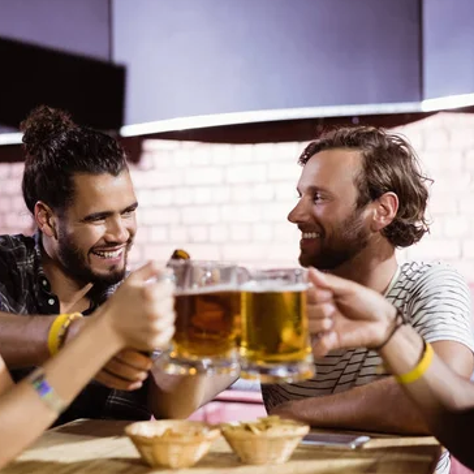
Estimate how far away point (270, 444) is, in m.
1.43
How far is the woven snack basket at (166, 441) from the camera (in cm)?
140.5
